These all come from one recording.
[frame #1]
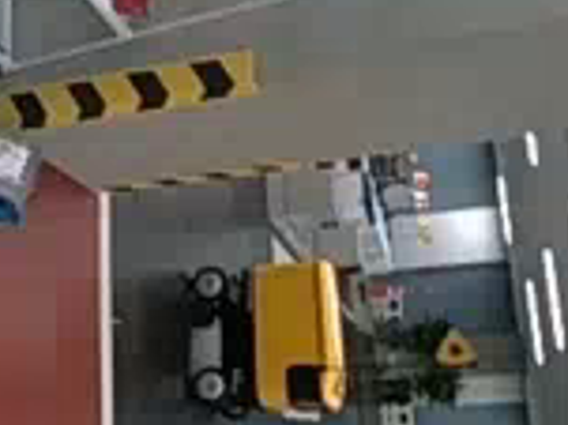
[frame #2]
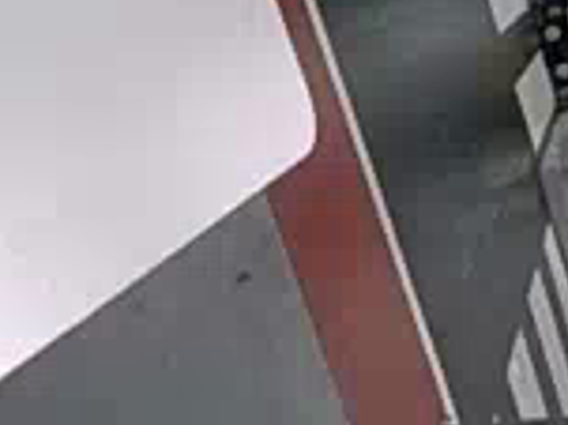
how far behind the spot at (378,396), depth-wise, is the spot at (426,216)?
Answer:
~101 centimeters
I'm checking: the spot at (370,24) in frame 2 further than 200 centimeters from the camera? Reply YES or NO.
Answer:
YES
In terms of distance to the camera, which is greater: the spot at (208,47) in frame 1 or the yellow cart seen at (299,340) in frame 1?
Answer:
the yellow cart seen at (299,340) in frame 1
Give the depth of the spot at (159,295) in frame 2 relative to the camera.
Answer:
~177 centimeters
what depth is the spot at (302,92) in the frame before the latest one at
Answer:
~236 centimeters
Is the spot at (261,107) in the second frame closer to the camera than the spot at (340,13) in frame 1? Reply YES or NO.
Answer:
YES
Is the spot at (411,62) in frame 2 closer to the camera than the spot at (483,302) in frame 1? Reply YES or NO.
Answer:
YES
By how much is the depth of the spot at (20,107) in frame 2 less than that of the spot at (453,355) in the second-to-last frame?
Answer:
1408 centimeters
